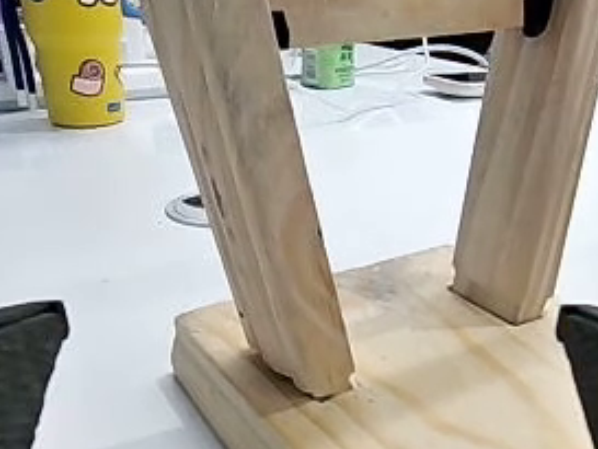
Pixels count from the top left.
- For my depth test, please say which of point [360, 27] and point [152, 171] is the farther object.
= point [152, 171]
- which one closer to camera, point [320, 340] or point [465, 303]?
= point [320, 340]
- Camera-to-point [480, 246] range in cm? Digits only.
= 24.2
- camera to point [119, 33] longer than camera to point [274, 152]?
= yes
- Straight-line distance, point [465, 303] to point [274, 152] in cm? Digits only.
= 11.4
